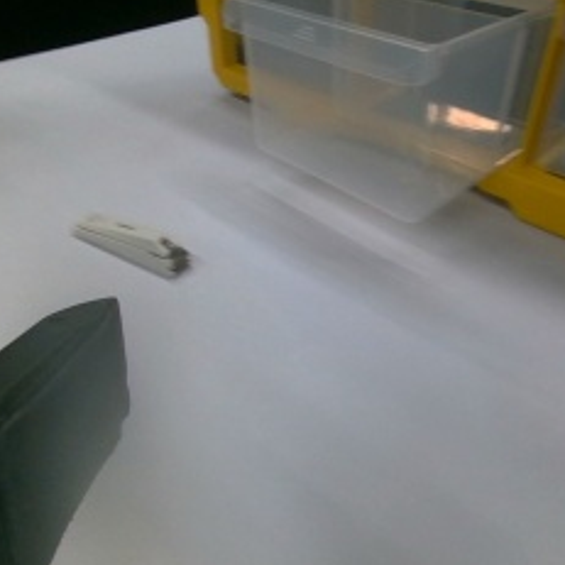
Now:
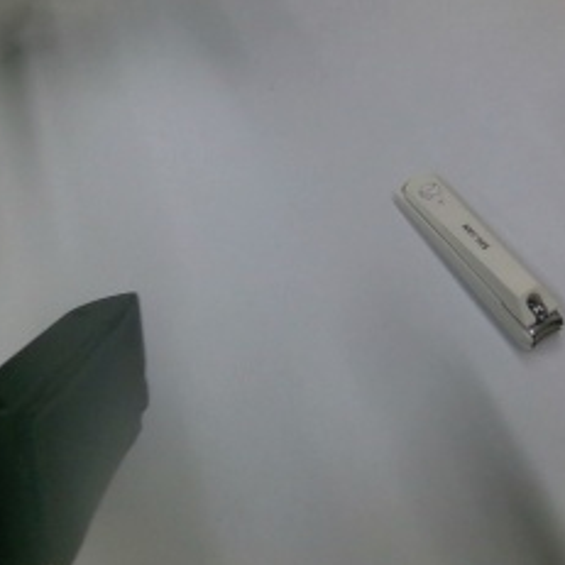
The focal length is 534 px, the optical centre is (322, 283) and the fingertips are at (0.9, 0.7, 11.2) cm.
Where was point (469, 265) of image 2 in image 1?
[124, 241]
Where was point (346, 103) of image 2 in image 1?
[27, 195]
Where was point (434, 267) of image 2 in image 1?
[105, 256]
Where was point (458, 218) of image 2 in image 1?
[114, 222]
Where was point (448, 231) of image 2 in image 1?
[108, 229]
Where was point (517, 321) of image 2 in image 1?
[159, 257]
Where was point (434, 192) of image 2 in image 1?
[96, 217]
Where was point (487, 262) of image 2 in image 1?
[134, 233]
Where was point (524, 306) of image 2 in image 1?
[160, 246]
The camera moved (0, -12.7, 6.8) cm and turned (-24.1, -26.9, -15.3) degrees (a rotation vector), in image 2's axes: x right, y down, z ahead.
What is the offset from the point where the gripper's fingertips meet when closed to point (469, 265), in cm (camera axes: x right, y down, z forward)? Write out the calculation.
Same point in image 1: (124, 241)
Lens distortion: small
Without the rotation = (124, 241) rotated by (24.1, 26.9, 15.3) degrees = (428, -23)
Disparity in y = -23 - 265 = -288 px
Pixels from centre = -23 - 283 = -306 px
Depth = (focal length · move down - pixels from centre · move ahead) / disparity = (534 · (-12.7) - (-306) · 6.8) / (-288) = (-6781.8 - (-2080.8)) / (-288) = -4701 / (-288) = 16.3 cm
Right of the camera = (x - centre x) · depth / focal length = (469 - 322) · 16.3 / 534 = 4.5 cm
Down from the camera = (y - centre y) · depth / focal length = (265 - 283) · 16.3 / 534 = -0.5 cm
From the fingertips = (right, down, depth) - fingertips = (4.5, -0.5, 16.3) - (0.9, 0.7, 11.2) = (3.6, -1.2, 5.1) cm
Between the fingers? no
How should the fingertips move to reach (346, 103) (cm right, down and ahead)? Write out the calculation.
Same point in image 1: (27, 195)
Lens distortion: small
Without the rotation = (27, 195) rotated by (24.1, 26.9, 15.3) degrees = (343, -91)
Disparity in y = -91 - 103 = -194 px
Pixels from centre = -91 - 283 = -374 px
Depth = (focal length · move down - pixels from centre · move ahead) / disparity = (534 · (-12.7) - (-374) · 6.8) / (-194) = (-6781.8 - (-2543.2)) / (-194) = -4238.6 / (-194) = 21.8 cm
Right of the camera = (x - centre x) · depth / focal length = (346 - 322) · 21.8 / 534 = 1.0 cm
Down from the camera = (y - centre y) · depth / focal length = (103 - 283) · 21.8 / 534 = -7.3 cm
From the fingertips = (right, down, depth) - fingertips = (1.0, -7.3, 21.8) - (0.9, 0.7, 11.2) = (0.1, -8.0, 10.6) cm
Between the fingers? no
